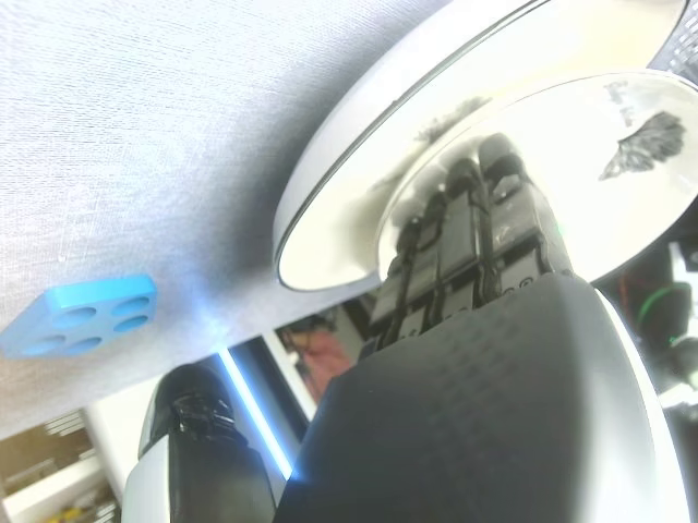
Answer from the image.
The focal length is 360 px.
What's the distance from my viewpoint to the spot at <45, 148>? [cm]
That's 7.3 centimetres.
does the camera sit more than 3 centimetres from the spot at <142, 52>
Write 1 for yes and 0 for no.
1
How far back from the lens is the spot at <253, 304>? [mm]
I'd say 243 millimetres.
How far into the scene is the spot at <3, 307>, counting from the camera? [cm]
Around 10.8 centimetres.
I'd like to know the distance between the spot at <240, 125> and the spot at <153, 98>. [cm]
2.3 centimetres or so.
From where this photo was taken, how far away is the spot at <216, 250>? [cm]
Its depth is about 14.9 centimetres.
